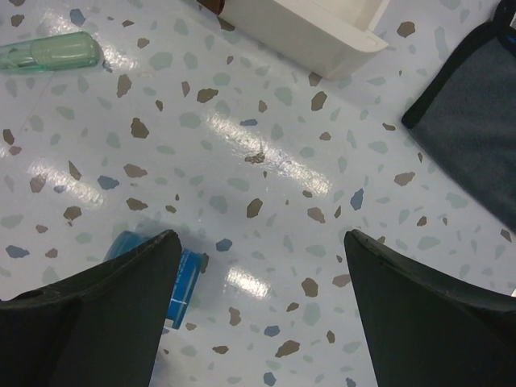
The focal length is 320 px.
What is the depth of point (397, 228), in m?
0.32
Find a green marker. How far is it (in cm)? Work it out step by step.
Position in the image: (74, 50)
Endpoints: (47, 37), (51, 70)
Apparent span = √((51 - 47)² + (70 - 37)²) = 33 px
Real span ≈ 2.7 cm
Depth = focal length × real span / apparent span = 320 × 2.7 / 33 = 26.2 cm
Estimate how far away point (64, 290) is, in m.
0.08
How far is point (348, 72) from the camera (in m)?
0.28
